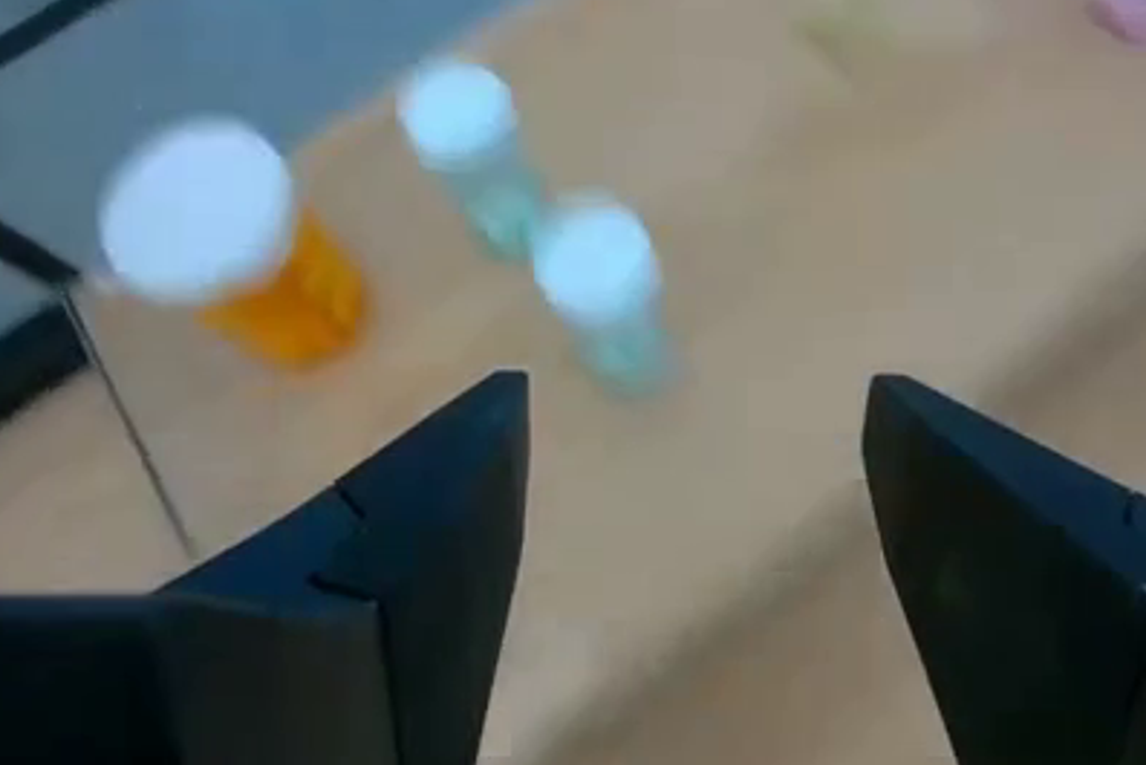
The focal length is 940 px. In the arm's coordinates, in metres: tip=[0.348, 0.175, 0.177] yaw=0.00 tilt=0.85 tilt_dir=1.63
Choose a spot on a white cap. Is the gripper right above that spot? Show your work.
White cap: at (194, 220)
Spot straight below the gripper: (697, 612)
Gap right in the image ≈ -0.113 m
Gap up in the image ≈ 0.079 m
Image right, in the arm's axes = (cos(yaw), sin(yaw)) = (cos(0.00), sin(0.00)) = (1.000, 0.000)
Image up, in the arm's axes = (-sin(yaw), cos(yaw)) = (0.000, 1.000)
Move = gap right × image right + gap up × image up = -0.113 × (1.000, 0.000) + 0.079 × (0.000, 1.000) = (-0.113, 0.079) m
New position = tip + move = (0.348, 0.175) + (-0.113, 0.079) = (0.235, 0.254) m
Distance to move = √((-0.113)² + 0.079²) = 0.138 m
Lined up (within 0.02 m)? 0.138 ≥ 0.02, so no
